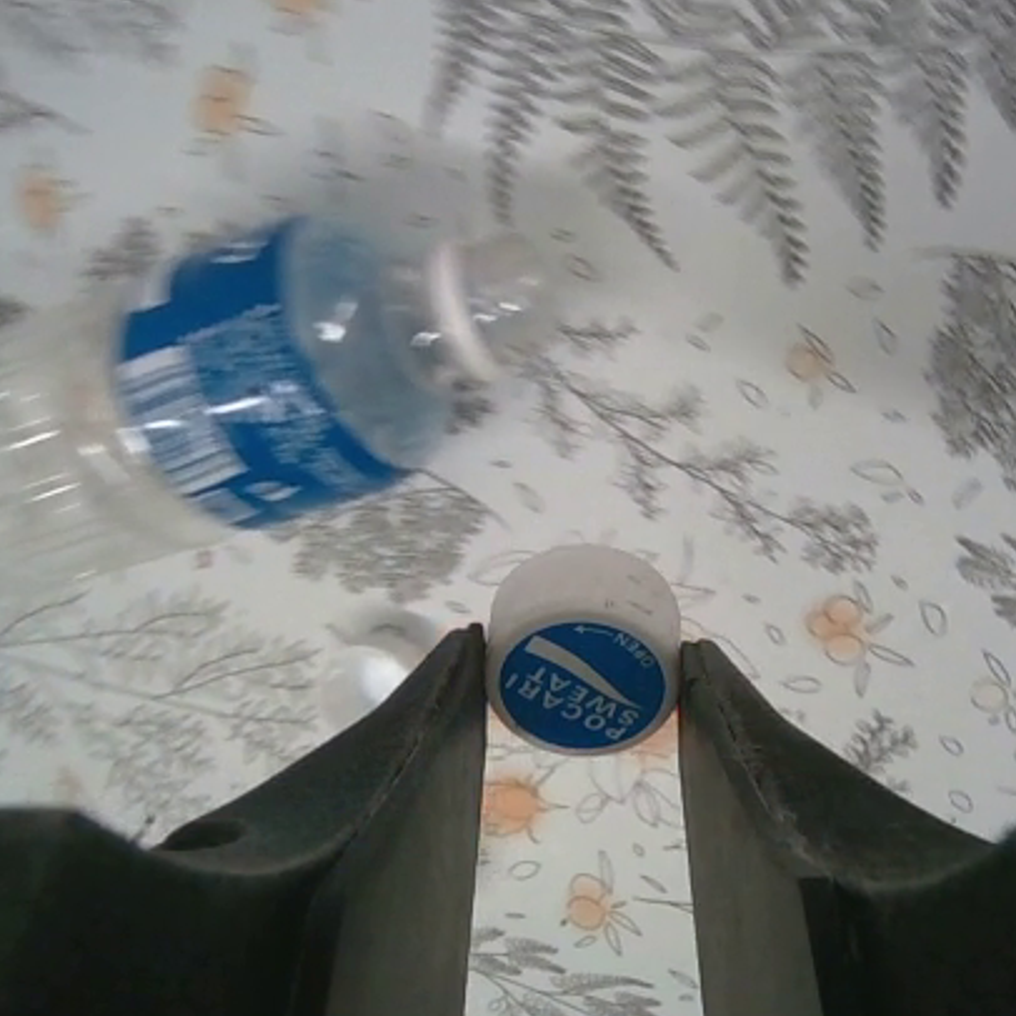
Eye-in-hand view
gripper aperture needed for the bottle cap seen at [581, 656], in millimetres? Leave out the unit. 26
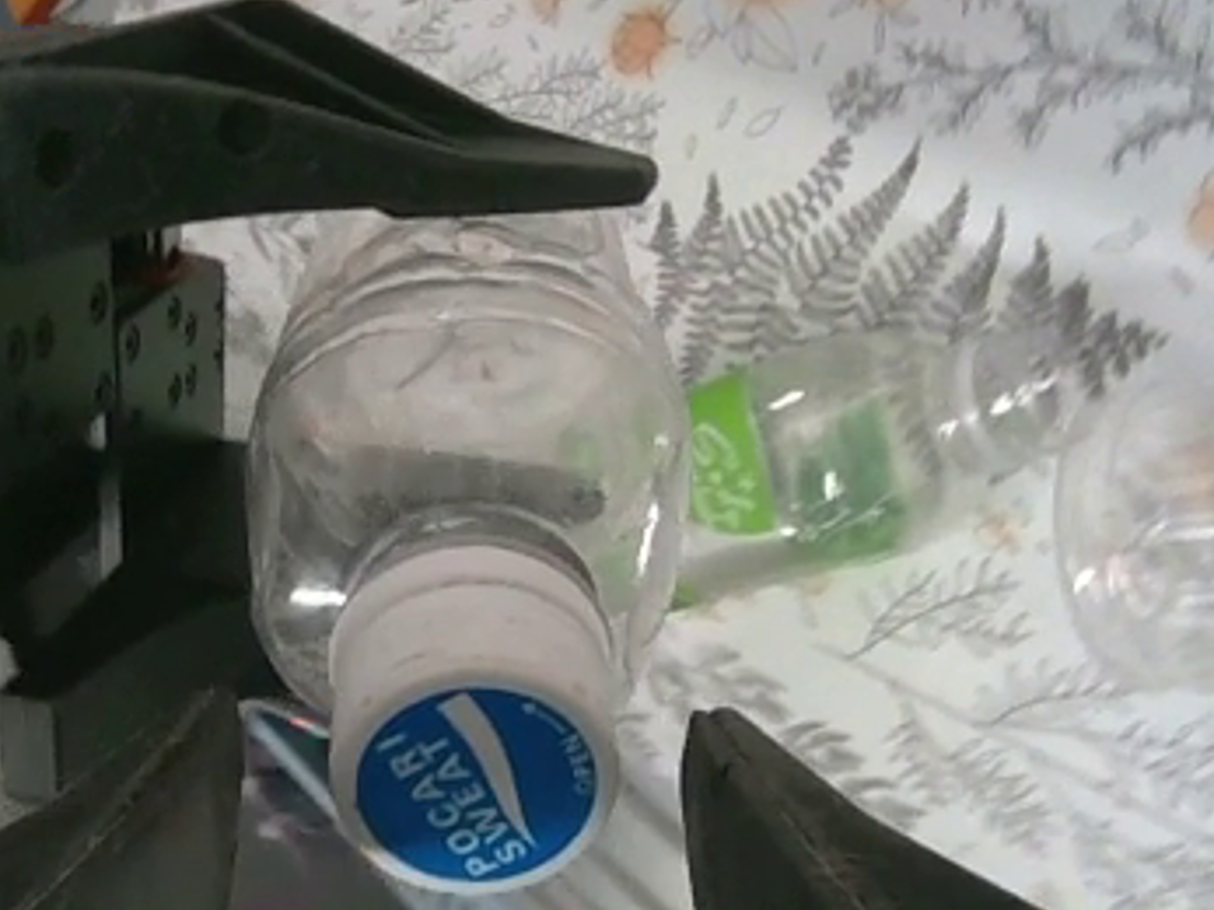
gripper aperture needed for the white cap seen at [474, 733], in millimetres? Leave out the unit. 28
